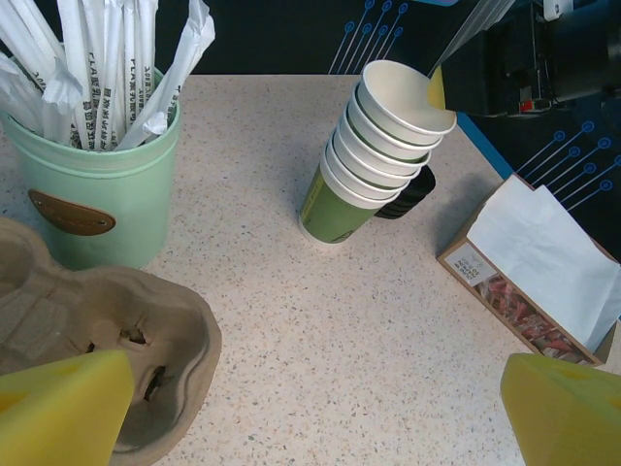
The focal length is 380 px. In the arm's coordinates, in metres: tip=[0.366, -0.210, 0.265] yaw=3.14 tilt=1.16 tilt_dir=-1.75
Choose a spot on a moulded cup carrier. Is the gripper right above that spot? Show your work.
Moulded cup carrier: pixel (107, 320)
Going straight down, the gripper lands: below the picture
Offset right in the picture ≈ -0.078 m
Offset up in the picture ≈ 0.076 m
Picture right, in the arm's axes = (cos(yaw), sin(yaw)) = (cos(3.14), sin(3.14)) = (-1.000, 0.002)
Picture up, in the arm's axes = (-sin(yaw), cos(yaw)) = (-0.002, -1.000)
Move = offset right × picture right + offset up × picture up = -0.078 × (-1.000, 0.002) + 0.076 × (-0.002, -1.000) = (0.078, -0.076) m
New position = tip + move = (0.366, -0.210) + (0.078, -0.076) = (0.444, -0.286) m
Length of the move = √(0.078² + (-0.076)²) = 0.109 m
Lined up (within 0.02 m)? 0.109 ≥ 0.02, so no
